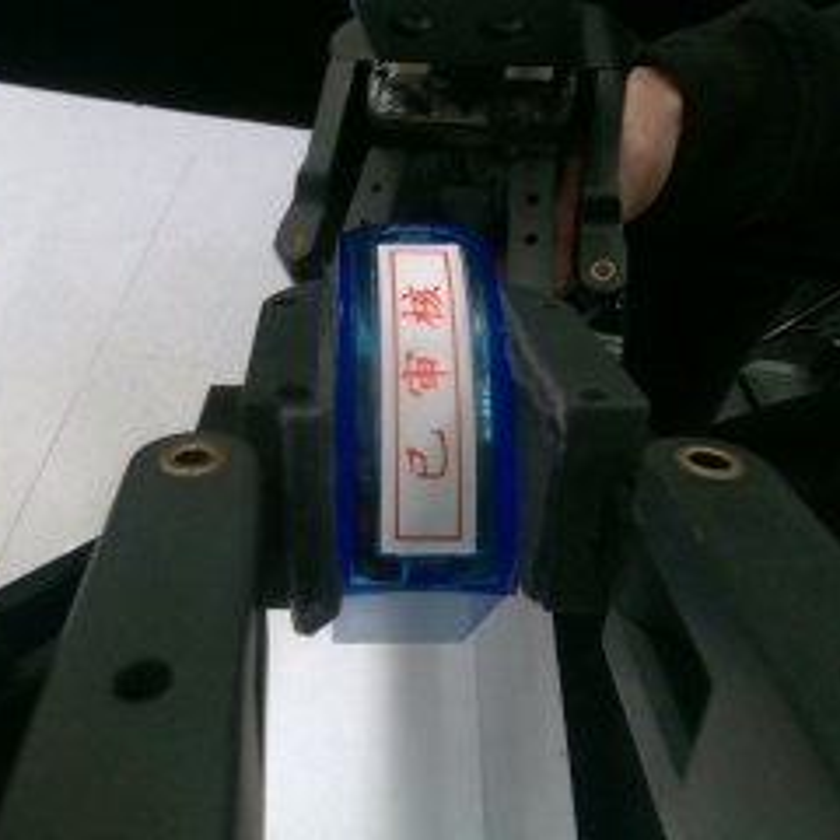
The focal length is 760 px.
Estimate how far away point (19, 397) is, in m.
0.319
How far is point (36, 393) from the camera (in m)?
0.322
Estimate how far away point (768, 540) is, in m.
0.065
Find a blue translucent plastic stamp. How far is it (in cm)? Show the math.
Pixel: (425, 470)
Edge pixels: (337, 432), (509, 432)
Apparent span = 509 - 337 = 172 px
Actual span: about 1.9 cm
Distance from the camera = focal length * actual span / apparent span = 760 * 1.9 / 172 = 8.4 cm
